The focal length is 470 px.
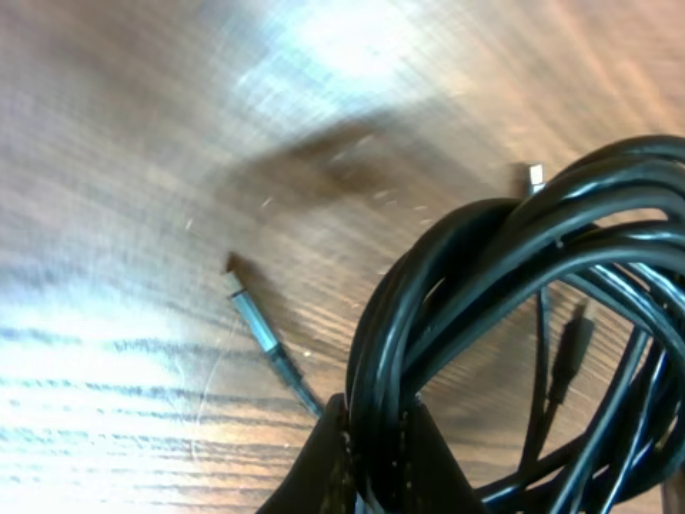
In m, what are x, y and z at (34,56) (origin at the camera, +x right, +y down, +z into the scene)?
(-0.076, -0.050, 0.122)

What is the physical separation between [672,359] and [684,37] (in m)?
0.152

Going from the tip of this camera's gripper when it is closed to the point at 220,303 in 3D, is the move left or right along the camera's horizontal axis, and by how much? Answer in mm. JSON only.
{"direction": "left", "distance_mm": 48}

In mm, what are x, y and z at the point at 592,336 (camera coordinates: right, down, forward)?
(126, 40, 222)

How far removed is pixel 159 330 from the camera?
0.155 meters

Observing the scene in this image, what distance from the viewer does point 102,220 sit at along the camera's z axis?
13.9 centimetres

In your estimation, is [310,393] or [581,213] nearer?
[581,213]

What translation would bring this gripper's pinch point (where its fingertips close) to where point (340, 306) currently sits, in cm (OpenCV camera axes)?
(-0.9, -1.6, 7.7)

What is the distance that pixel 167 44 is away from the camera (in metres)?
0.129

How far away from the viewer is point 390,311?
8.5cm

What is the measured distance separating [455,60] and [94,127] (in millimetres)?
112

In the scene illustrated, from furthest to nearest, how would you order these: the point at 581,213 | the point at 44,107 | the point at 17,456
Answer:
the point at 17,456, the point at 44,107, the point at 581,213

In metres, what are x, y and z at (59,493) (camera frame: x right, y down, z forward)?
(-0.095, 0.080, 0.164)

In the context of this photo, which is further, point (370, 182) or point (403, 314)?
point (370, 182)

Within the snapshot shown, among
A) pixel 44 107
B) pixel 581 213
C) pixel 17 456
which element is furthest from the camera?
pixel 17 456

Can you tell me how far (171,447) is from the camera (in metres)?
0.171

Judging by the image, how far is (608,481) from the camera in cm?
12.2

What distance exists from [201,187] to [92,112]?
3.4cm

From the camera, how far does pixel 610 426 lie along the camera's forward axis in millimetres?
117

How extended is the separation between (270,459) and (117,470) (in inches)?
2.09

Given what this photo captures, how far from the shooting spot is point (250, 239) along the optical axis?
154 mm

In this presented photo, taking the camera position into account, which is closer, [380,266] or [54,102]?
[54,102]

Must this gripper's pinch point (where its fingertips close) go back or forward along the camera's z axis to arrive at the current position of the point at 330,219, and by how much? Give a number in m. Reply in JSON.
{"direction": "forward", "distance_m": 0.065}

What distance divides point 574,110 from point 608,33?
31 mm

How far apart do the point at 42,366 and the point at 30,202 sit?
0.051m

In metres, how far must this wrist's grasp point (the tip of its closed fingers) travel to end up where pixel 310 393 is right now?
0.091

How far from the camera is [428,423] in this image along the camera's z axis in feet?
0.257
